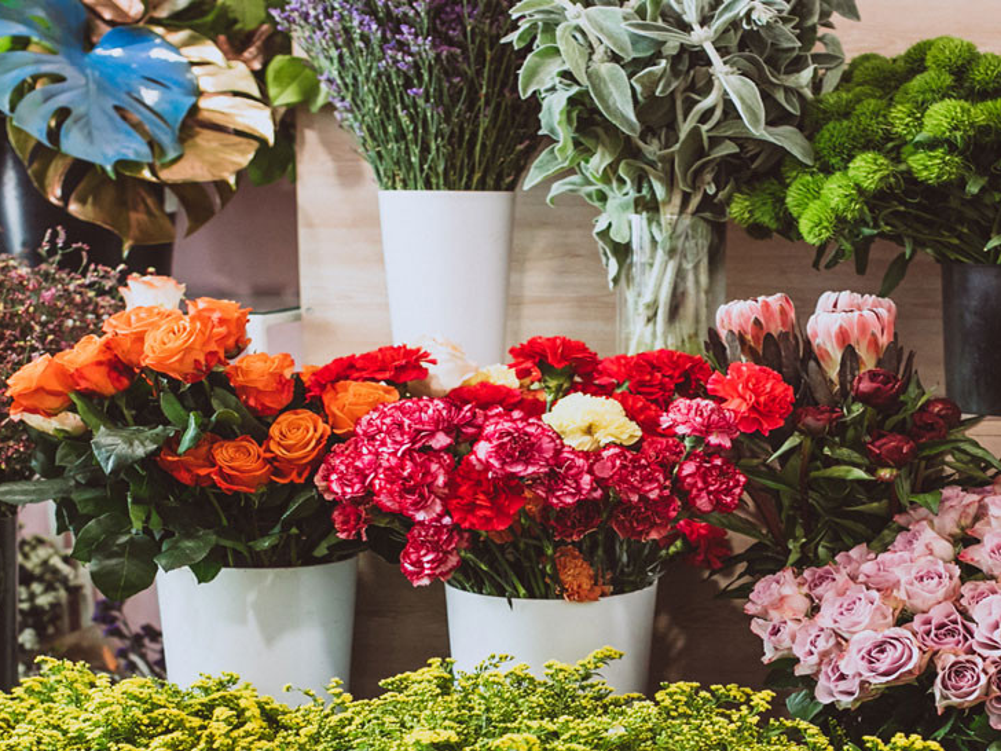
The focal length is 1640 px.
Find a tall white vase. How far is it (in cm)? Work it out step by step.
Position in the image: (556, 632)
Edges: (444, 615), (651, 640)
Apparent span = sqrt((651 - 444)^2 + (640 - 615)^2) = 209 px
Actual span ≈ 18.5 cm
Depth = focal length * actual span / apparent span = 1640 * 18.5 / 209 = 145.2 cm
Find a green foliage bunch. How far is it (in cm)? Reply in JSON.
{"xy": [990, 158], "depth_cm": 147.7}
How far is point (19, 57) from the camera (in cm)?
178.2
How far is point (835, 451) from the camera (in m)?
1.436
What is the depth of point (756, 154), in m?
1.557
